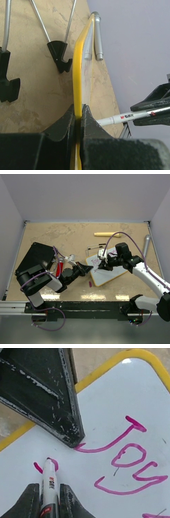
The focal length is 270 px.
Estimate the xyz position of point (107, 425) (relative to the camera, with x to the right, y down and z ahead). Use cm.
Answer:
(1.5, -0.5, 18.9)

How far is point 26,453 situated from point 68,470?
0.03 meters

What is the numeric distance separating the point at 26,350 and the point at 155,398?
0.09m

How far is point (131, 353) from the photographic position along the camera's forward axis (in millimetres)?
182

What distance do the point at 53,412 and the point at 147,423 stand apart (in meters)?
0.06

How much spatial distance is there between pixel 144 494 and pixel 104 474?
0.03m

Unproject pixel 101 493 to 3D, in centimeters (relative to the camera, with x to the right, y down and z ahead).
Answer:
(1.1, 4.3, 19.0)

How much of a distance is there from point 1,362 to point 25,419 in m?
0.14

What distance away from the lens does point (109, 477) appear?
189 mm

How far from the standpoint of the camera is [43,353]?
0.17 m

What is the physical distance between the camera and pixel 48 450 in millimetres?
196

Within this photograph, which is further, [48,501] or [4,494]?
[4,494]

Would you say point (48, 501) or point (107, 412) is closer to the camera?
point (48, 501)

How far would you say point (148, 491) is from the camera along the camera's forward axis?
0.18 metres

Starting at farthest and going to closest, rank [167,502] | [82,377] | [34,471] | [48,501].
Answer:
[82,377] → [34,471] → [167,502] → [48,501]

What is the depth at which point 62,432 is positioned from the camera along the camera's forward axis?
185mm

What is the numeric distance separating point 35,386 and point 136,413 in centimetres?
6.9

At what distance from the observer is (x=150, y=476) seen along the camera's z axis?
18.1 centimetres

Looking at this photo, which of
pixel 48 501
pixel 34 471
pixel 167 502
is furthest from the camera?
pixel 34 471

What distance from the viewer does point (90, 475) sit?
192 mm

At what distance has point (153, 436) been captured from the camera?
0.18m

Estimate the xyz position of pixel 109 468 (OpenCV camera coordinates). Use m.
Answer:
(0.017, 0.025, 0.189)
